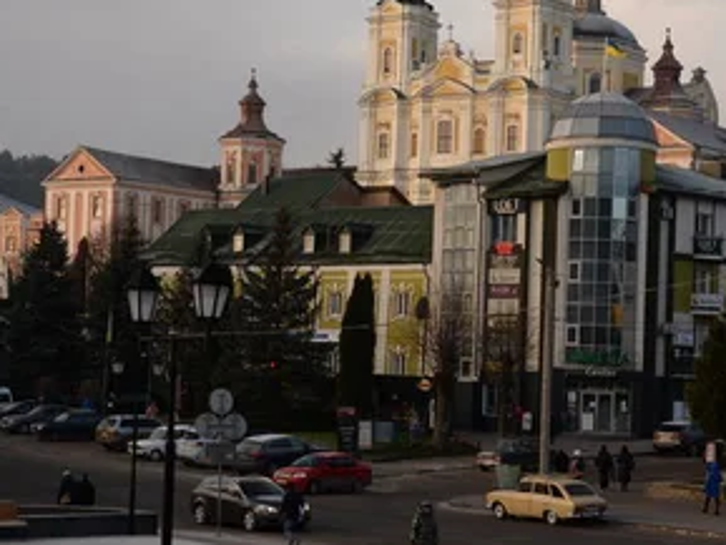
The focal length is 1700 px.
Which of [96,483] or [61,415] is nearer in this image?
[96,483]

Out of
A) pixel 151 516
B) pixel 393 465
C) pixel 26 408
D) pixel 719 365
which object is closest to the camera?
pixel 151 516

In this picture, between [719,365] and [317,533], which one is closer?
[317,533]

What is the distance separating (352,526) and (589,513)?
5.86m

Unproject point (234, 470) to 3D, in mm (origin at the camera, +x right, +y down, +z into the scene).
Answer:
(-4134, 6405, 54601)

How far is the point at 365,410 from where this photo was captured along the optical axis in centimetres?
6967

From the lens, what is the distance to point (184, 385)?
73585mm

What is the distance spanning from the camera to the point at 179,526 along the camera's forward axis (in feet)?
130

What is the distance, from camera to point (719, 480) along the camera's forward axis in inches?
1809

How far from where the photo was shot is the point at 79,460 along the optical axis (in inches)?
2332

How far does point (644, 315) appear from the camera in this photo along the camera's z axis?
7370cm

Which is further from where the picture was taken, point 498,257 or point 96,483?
point 498,257

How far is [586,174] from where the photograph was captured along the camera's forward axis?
7315cm

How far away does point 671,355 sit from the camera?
2936 inches

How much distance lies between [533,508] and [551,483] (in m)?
0.79

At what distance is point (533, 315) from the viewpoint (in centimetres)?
7389

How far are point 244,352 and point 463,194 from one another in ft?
47.1

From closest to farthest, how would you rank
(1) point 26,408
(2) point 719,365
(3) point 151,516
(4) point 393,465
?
(3) point 151,516 → (2) point 719,365 → (4) point 393,465 → (1) point 26,408

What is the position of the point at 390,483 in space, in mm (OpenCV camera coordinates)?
(893, 6819, 54720)

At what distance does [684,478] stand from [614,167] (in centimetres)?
2029

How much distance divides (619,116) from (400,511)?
32149 mm

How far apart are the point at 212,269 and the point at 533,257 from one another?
60388mm

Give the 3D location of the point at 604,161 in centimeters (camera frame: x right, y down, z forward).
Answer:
(1033, -473, 7291)
